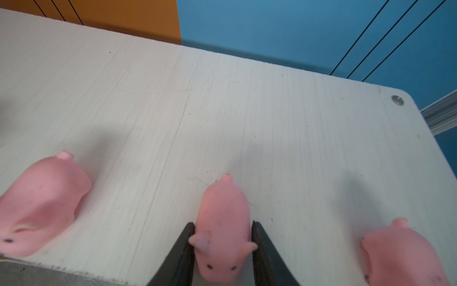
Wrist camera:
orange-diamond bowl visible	no
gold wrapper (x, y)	not in the image
